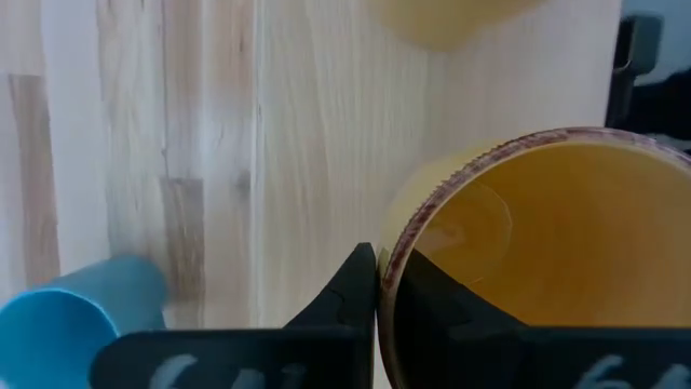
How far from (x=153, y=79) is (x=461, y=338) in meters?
0.348

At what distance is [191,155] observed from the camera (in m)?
0.326

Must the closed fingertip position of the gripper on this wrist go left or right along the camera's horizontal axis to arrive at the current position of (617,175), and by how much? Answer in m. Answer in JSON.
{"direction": "right", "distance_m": 0.069}

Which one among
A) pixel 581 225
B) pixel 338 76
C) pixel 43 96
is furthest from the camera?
pixel 43 96

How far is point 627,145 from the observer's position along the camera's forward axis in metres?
0.081

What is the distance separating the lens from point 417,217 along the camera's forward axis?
80 mm

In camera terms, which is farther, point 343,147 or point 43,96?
point 43,96

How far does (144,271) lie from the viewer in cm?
31.8

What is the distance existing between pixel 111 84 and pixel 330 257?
10.53 inches

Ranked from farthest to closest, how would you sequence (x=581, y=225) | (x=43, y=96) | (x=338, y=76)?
(x=43, y=96), (x=338, y=76), (x=581, y=225)

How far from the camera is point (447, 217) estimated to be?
150mm

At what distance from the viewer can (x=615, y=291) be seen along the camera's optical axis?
12.0 centimetres

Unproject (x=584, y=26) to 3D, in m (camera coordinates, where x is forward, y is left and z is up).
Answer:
(0.191, -0.130, 0.095)

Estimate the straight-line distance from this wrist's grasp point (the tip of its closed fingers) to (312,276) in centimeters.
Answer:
25.5

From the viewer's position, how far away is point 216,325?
1.151ft

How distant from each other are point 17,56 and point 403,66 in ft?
1.111

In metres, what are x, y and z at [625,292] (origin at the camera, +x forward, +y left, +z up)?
(0.118, -0.094, -0.032)

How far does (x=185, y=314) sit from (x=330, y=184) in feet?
0.819

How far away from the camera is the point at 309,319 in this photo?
6.2cm

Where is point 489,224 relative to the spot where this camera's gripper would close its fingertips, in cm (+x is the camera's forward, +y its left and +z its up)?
(4.1, -5.0, 0.8)

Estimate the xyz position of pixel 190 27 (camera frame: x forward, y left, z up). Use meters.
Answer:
(0.309, 0.141, 0.151)

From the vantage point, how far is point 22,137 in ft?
1.016

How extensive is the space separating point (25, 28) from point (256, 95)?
20.0 centimetres

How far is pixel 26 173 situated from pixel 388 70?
342mm

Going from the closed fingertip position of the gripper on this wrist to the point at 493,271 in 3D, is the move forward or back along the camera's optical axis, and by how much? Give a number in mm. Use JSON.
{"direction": "forward", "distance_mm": 43}

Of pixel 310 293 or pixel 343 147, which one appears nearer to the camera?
pixel 343 147

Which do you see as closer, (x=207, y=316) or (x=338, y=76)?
(x=338, y=76)
